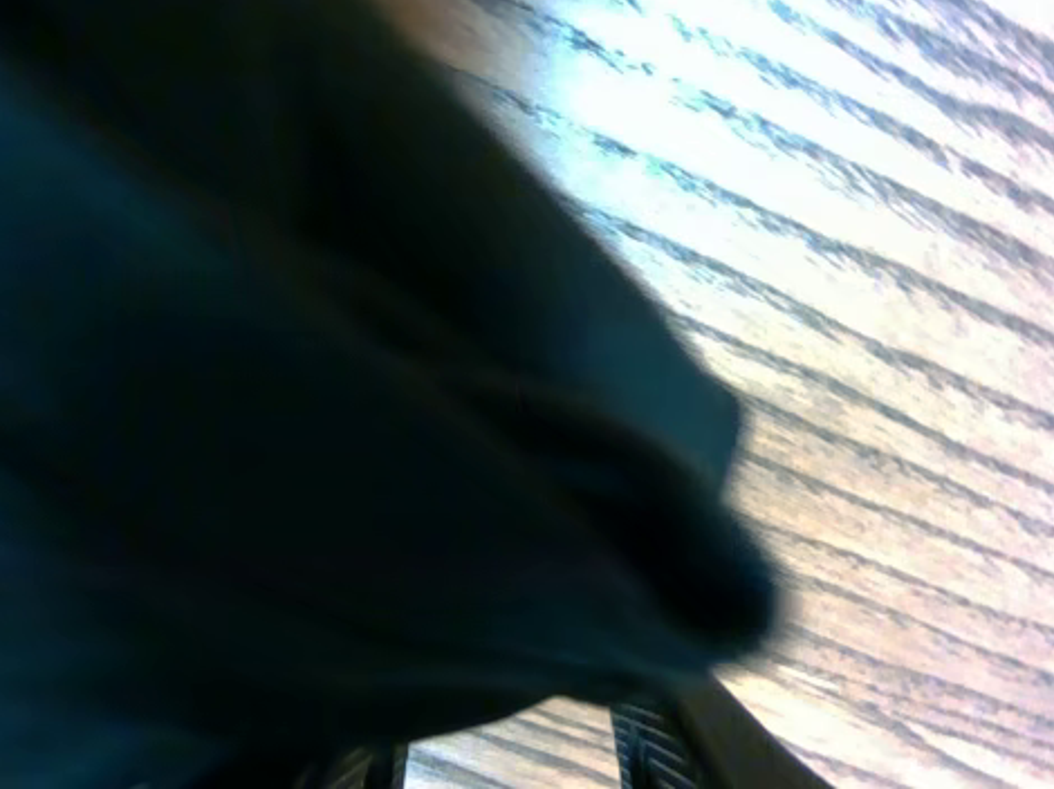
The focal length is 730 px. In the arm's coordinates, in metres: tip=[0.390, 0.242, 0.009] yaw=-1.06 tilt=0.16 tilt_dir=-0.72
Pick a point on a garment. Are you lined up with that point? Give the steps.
Garment: at (270, 431)
Going straight down, the gripper lands at: (501, 619)
Gap right in the image ≈ -0.028 m
Gap up in the image ≈ 0.027 m
Image right, in the arm's axes = (cos(yaw), sin(yaw)) = (cos(-1.06), sin(-1.06)) = (0.489, -0.872)
Image up, in the arm's axes = (-sin(yaw), cos(yaw)) = (0.872, 0.489)
Move = gap right * image right + gap up * image up = -0.028 * (0.489, -0.872) + 0.027 * (0.872, 0.489) = (0.010, 0.038) m
Target = tip + move = (0.390, 0.242) + (0.010, 0.038) = (0.400, 0.280) m
Length of the move = sqrt(0.010^2 + 0.038^2) = 0.039 m
Lined up (within 0.02 m)? 0.039 >= 0.02, so no
